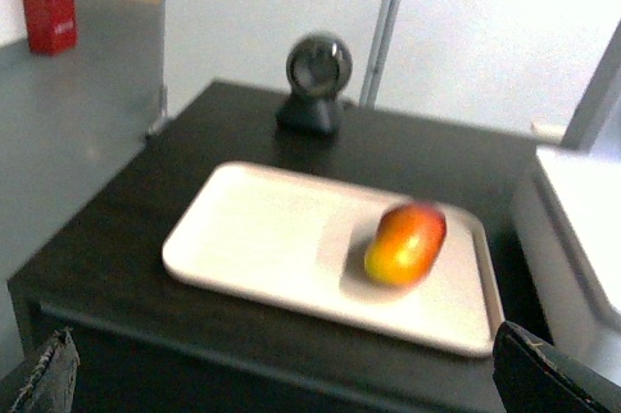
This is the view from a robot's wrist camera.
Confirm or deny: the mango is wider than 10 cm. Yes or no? No
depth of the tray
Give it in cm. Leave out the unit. 53.1
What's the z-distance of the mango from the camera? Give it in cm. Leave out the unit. 45.0
